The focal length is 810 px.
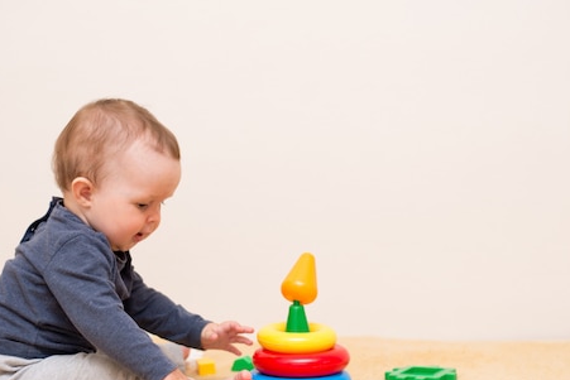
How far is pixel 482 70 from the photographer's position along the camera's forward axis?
2.02 meters

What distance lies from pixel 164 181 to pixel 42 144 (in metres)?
0.87

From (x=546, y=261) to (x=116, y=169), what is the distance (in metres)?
1.21

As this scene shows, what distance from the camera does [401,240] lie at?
6.60ft

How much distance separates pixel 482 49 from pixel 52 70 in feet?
3.51

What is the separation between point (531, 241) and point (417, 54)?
545 mm

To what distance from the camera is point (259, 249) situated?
6.58ft

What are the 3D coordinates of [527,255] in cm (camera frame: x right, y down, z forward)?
(60, 16, 202)

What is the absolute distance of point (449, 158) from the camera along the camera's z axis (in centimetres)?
201

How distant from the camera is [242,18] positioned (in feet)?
6.62

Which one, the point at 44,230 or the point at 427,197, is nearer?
the point at 44,230

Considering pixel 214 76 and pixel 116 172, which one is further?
pixel 214 76

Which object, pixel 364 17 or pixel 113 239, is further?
pixel 364 17

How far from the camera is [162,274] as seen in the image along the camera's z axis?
1.99 meters

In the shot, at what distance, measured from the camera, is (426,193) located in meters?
2.01

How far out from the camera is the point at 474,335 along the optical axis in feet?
6.66

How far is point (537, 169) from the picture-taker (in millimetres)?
2020

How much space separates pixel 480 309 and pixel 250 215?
0.62 metres

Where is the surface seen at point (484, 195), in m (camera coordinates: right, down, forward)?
(0.50, 0.01, 2.01)

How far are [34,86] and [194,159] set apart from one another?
0.44 meters

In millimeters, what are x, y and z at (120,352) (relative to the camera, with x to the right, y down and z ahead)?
(-234, 233, 1157)
